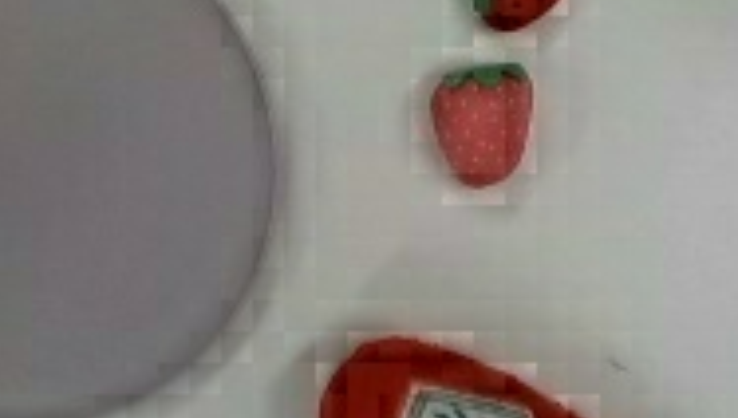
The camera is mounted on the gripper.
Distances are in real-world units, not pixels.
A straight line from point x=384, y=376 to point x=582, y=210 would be 12.0 centimetres long.
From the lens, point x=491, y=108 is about 55.7 centimetres away.
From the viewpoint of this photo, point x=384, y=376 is 53.5 centimetres away.
